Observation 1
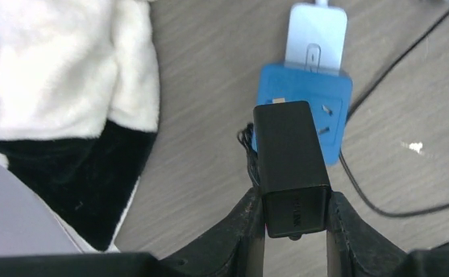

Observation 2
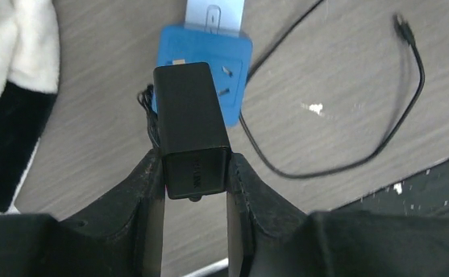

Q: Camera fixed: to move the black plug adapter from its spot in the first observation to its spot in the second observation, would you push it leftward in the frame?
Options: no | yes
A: yes
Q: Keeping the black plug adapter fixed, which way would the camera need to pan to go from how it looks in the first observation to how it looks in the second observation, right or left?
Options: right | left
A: right
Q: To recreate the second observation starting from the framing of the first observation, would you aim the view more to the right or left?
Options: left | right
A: right
